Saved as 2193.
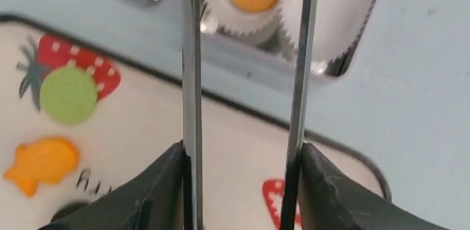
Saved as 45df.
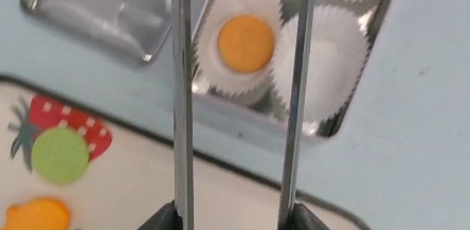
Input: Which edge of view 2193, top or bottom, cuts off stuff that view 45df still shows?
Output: top
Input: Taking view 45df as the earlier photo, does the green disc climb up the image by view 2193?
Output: yes
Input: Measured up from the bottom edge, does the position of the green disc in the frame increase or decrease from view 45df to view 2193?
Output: increase
